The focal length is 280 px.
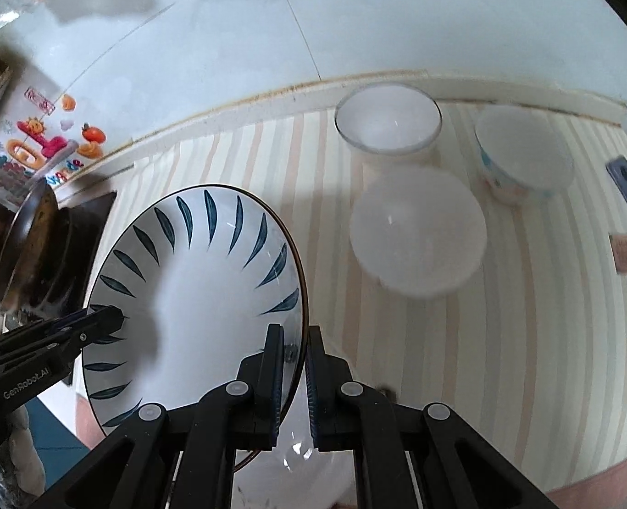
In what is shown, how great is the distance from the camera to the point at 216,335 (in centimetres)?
15.8

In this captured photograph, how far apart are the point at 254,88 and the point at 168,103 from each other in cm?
14.7

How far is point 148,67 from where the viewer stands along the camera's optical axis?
0.289 metres

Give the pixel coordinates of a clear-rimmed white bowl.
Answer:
(388, 121)

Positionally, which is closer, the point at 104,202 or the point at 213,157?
the point at 213,157

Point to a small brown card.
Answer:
[626, 254]

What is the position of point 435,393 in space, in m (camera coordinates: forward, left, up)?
(0.211, -0.109, -0.120)

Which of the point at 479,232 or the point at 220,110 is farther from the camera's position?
the point at 220,110

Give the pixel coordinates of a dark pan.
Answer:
(32, 247)

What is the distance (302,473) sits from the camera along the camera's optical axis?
202 millimetres

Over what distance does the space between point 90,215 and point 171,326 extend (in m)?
0.513

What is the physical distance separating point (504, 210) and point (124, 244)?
0.358 m

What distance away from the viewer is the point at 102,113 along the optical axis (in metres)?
0.354

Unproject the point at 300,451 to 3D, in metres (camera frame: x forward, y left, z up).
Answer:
(0.210, 0.009, -0.177)

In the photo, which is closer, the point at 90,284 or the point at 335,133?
the point at 335,133

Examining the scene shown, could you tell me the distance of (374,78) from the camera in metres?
0.315

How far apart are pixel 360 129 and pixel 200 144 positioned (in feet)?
0.900

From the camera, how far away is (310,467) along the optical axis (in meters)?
0.205

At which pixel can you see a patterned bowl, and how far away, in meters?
(523, 160), 0.195 meters

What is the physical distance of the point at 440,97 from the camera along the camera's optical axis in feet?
1.043

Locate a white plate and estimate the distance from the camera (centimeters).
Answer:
(418, 243), 23.6 centimeters

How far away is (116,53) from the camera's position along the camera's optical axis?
25.1 cm

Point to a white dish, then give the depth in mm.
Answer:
(289, 495), 188 mm
